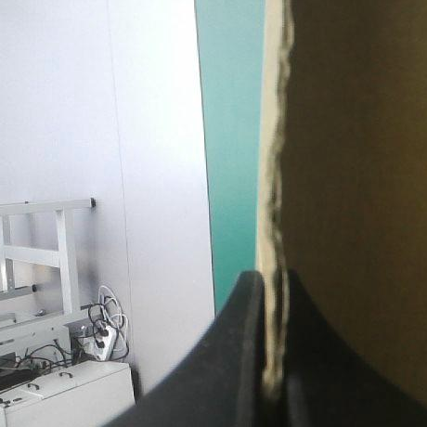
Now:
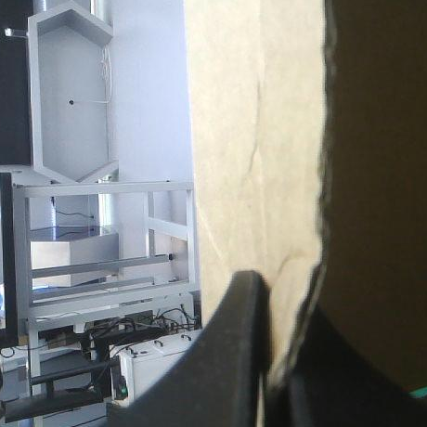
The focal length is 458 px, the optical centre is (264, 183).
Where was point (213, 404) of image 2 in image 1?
on the gripper
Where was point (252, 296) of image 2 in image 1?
on the gripper
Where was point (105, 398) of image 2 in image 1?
out of view
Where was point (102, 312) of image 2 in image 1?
out of view
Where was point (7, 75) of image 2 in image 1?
out of view
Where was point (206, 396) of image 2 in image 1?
on the gripper
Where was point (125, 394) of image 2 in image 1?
out of view
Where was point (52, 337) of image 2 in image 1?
out of view
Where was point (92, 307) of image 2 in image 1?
out of view
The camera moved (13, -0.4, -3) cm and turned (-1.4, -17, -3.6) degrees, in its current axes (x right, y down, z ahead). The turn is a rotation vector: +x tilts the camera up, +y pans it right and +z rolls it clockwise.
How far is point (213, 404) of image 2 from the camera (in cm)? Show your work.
Match in image 1: it moves with the camera, so can't triangulate
Depth ≈ 6.4 cm
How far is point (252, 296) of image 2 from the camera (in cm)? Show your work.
Match in image 1: it moves with the camera, so can't triangulate
Depth ≈ 9.9 cm
